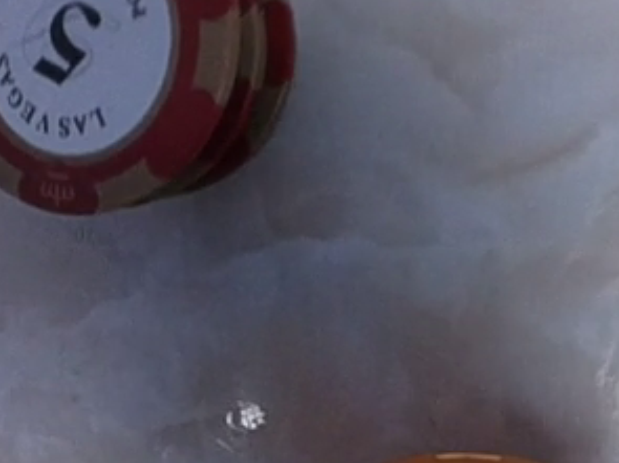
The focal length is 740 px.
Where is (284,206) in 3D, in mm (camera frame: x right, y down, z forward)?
(-3, -3, 101)

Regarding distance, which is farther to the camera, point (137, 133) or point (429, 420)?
point (429, 420)

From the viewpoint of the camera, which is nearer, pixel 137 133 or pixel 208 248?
pixel 137 133

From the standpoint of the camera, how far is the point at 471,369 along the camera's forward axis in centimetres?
10.1

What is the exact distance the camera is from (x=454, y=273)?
99 mm

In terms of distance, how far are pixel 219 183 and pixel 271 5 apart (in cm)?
2.5

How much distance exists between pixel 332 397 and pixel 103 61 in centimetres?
5.6

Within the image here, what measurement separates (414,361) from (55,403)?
0.059 metres

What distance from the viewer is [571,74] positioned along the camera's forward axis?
9.0cm

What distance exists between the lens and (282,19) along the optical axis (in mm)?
93

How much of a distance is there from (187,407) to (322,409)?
2.1cm

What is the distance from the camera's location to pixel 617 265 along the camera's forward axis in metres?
0.094

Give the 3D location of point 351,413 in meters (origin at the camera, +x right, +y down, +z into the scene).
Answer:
(0.006, 0.027, 0.106)

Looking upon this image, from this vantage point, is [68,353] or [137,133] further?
[68,353]

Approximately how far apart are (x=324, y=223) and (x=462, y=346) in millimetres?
26

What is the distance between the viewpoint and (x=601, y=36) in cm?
8.8

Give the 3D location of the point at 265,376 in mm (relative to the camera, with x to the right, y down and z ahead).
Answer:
(-7, 21, 107)

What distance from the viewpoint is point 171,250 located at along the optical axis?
10.5 centimetres

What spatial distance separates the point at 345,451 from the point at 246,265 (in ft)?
0.103

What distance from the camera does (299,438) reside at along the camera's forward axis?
4.27 inches

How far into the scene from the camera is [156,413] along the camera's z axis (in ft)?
0.367
